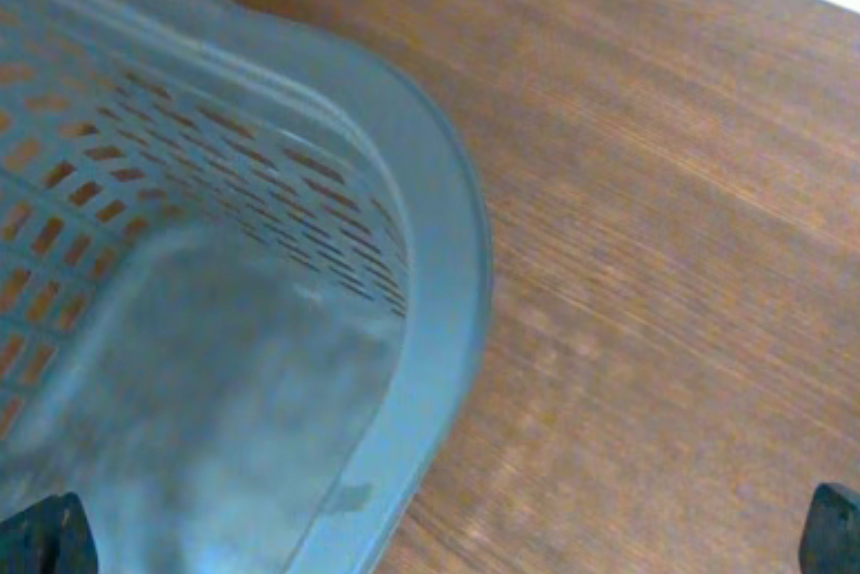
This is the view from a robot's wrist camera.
lens-to-grey basket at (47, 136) distance (cm):
37.0
sideways alignment to the grey basket (cm):
left 21.1
